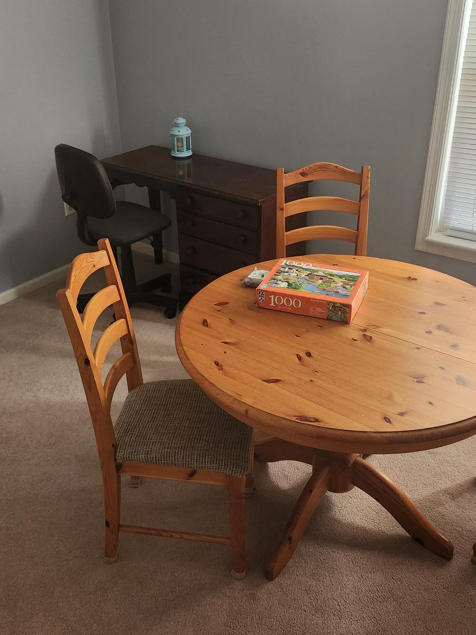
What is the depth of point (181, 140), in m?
3.590
